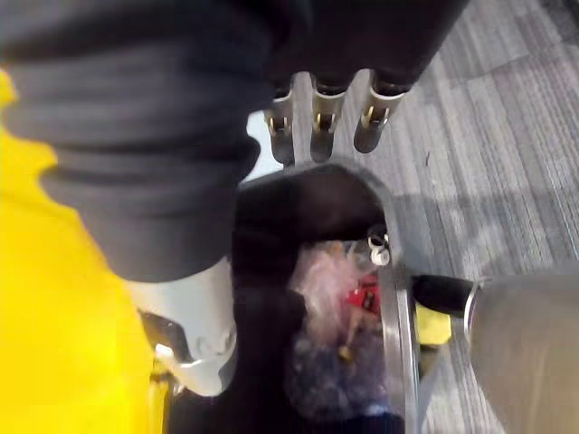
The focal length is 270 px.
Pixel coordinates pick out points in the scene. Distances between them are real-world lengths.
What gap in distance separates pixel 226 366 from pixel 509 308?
0.413 feet

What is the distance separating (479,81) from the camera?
1.867ft

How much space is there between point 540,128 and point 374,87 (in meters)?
0.590

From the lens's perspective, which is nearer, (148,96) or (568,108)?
(148,96)

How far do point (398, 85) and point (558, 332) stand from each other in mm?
114

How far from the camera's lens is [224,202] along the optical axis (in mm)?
61

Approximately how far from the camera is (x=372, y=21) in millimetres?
71

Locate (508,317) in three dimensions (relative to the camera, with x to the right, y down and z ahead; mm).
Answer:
(102, 40, 122)

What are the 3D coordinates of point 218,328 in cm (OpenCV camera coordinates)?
(-1.9, 3.0, 8.1)

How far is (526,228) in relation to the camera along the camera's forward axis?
481 mm

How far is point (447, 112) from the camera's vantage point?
595 millimetres

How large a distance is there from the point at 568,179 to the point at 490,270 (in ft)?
0.660

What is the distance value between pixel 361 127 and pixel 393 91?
0.039m

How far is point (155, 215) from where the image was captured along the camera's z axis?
0.054m

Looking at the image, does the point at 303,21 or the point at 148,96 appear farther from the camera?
the point at 303,21

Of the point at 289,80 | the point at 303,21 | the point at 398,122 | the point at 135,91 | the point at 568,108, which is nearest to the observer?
the point at 135,91

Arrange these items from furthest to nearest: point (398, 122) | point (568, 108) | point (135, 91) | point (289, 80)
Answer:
1. point (398, 122)
2. point (568, 108)
3. point (289, 80)
4. point (135, 91)

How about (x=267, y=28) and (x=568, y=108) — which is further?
(x=568, y=108)

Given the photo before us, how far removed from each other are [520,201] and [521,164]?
2.85 inches

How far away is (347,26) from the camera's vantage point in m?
0.071

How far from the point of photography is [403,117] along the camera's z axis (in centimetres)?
64.9

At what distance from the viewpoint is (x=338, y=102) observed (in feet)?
0.452

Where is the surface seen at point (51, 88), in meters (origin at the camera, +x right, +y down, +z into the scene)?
(-0.036, -0.022, 0.042)
